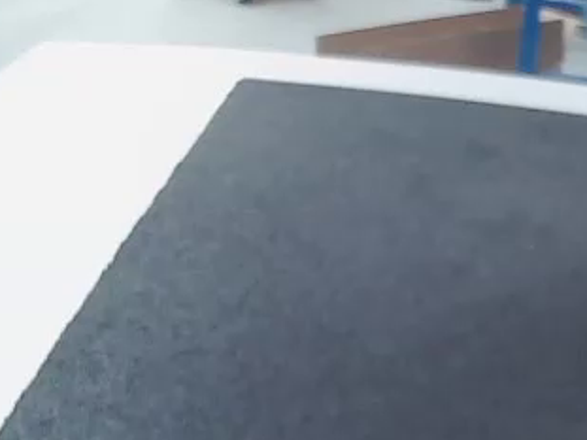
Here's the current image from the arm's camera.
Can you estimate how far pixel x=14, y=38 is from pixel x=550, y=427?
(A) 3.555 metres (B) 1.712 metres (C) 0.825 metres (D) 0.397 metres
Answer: A
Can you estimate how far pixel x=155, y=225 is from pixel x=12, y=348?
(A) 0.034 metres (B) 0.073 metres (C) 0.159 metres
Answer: C
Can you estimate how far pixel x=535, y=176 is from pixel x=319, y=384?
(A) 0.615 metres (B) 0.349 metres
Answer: B
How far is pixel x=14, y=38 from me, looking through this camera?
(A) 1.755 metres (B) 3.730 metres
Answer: B
